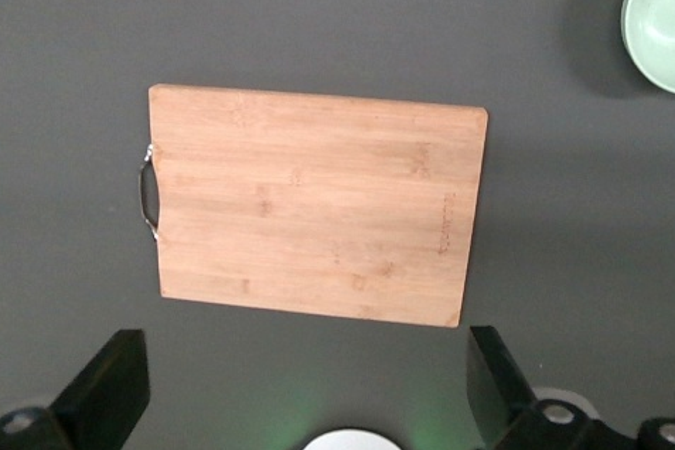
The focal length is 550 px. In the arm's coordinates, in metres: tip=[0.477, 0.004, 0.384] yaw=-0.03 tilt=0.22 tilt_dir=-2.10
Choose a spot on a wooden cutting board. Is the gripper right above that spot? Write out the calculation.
Wooden cutting board: at (326, 205)
Going straight down, the gripper lands at: (375, 110)
Error right in the picture ≈ -0.050 m
Error up in the picture ≈ -0.099 m
Picture right, in the arm's axes = (cos(yaw), sin(yaw)) = (cos(-0.03), sin(-0.03)) = (1.000, -0.030)
Picture up, in the arm's axes = (-sin(yaw), cos(yaw)) = (0.030, 1.000)
Move = error right × picture right + error up × picture up = -0.050 × (1.000, -0.030) + (-0.099) × (0.030, 1.000) = (-0.053, -0.098) m
Goal = tip + move = (0.477, 0.004) + (-0.053, -0.098) = (0.424, -0.094) m
Length of the move = √((-0.053)² + (-0.098)²) = 0.111 m
Lined up (within 0.02 m)? 0.111 ≥ 0.02, so no
